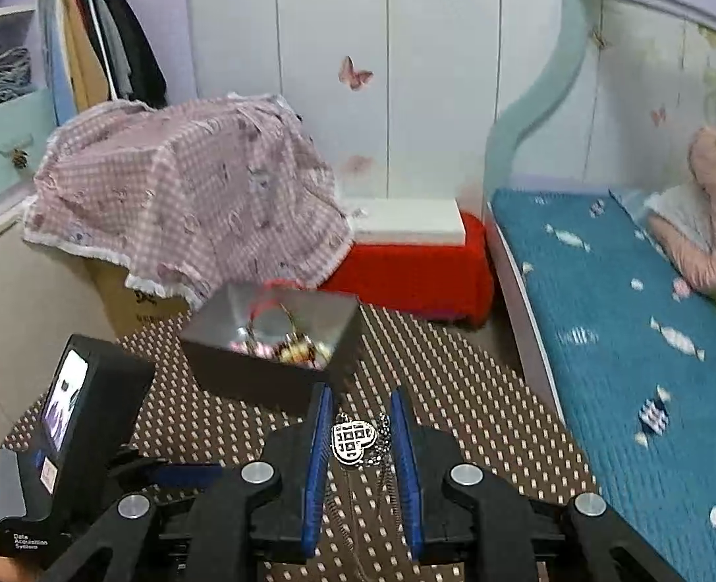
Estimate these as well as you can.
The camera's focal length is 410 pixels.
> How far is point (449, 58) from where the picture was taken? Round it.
49 inches.
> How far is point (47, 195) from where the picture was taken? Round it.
33 inches.
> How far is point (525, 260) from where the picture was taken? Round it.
42 inches.
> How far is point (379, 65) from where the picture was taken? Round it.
51 inches.
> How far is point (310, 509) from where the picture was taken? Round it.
3 inches.
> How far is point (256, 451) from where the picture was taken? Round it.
12 inches.
